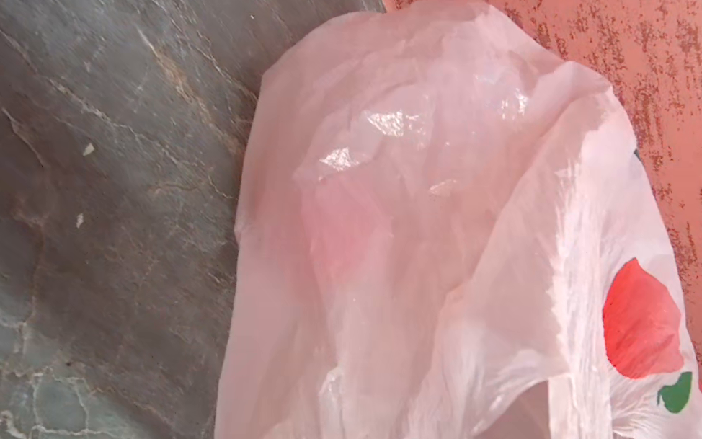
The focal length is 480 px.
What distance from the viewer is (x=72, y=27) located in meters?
0.216

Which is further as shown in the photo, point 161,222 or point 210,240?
point 210,240

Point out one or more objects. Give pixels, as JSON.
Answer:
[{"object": "bag", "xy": [429, 249]}]

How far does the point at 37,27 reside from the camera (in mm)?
204

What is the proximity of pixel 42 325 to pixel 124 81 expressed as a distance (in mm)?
109

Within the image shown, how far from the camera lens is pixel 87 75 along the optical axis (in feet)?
0.716

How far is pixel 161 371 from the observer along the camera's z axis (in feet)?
0.731

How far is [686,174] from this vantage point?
52.6 cm

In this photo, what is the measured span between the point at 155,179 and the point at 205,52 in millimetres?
83

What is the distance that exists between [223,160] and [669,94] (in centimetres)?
45.5

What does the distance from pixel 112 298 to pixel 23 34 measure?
10.4 cm

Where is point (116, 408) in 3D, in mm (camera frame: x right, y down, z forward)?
(-96, 73, 203)

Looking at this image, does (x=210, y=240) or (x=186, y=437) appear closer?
(x=186, y=437)

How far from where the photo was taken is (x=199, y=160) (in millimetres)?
263

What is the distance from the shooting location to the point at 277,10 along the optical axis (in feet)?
1.133

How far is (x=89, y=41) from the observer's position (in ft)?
0.727

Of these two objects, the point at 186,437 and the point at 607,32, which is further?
the point at 607,32

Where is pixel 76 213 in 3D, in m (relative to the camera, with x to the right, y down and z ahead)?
(-0.112, -0.002, 0.204)
